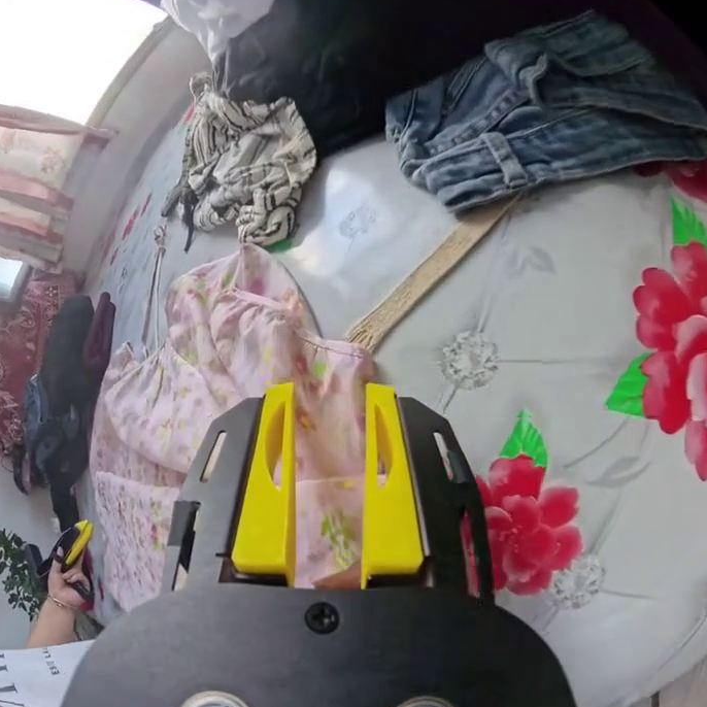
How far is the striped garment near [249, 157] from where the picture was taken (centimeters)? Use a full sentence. The striped garment near [249, 157] is at a depth of 30.0 centimeters.
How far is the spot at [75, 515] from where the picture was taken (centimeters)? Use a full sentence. The spot at [75, 515] is at a depth of 63.9 centimeters.
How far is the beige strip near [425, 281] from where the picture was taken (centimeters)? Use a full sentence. The beige strip near [425, 281] is at a depth of 18.6 centimeters.
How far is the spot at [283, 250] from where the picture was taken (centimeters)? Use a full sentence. The spot at [283, 250] is at a depth of 26.6 centimeters.
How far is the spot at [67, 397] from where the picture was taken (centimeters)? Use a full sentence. The spot at [67, 397] is at a depth of 48.9 centimeters.
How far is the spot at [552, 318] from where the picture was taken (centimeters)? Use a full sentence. The spot at [552, 318] is at a depth of 14.1 centimeters.
